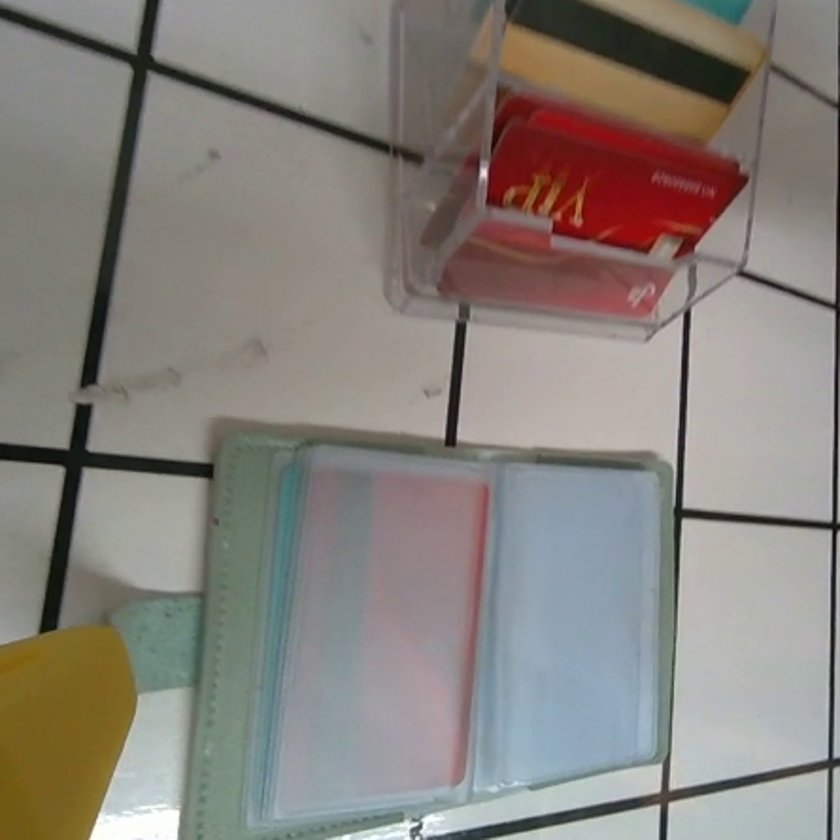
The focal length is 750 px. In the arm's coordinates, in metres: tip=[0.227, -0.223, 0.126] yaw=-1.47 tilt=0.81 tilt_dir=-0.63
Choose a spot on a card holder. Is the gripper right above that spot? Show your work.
Card holder: at (433, 633)
Where the gripper would land: (235, 570)
Gap right in the picture ≈ 0.054 m
Gap up in the picture ≈ -0.021 m
Picture right, in the arm's axes = (cos(yaw), sin(yaw)) = (cos(-1.47), sin(-1.47)) = (0.101, -0.995)
Picture up, in the arm's axes = (-sin(yaw), cos(yaw)) = (0.995, 0.101)
Move = gap right · picture right + gap up · picture up = 0.054 · (0.101, -0.995) + (-0.021) · (0.995, 0.101) = (-0.015, -0.056) m
Target = tip + move = (0.227, -0.223) + (-0.015, -0.056) = (0.212, -0.279) m
Distance to move = √((-0.015)² + (-0.056)²) = 0.058 m
Lined up (within 0.02 m)? 0.058 ≥ 0.02, so no
